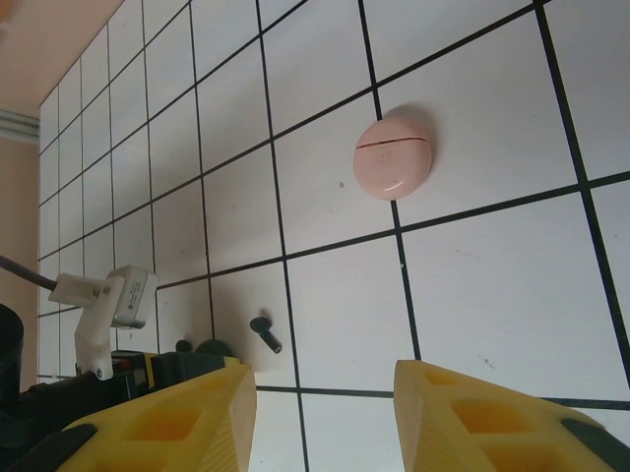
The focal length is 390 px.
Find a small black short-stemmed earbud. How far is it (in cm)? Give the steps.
Pixel: (261, 324)
Edges: (255, 318), (282, 347)
Span in the image = √((282 - 255)² + (347 - 318)²) = 40 px
Real span ≈ 3.1 cm
Distance from the camera = focal length × real span / span in the image = 390 × 3.1 / 40 = 30.2 cm
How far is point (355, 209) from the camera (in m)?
0.266
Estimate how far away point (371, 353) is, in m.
0.252
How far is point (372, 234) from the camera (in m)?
0.257
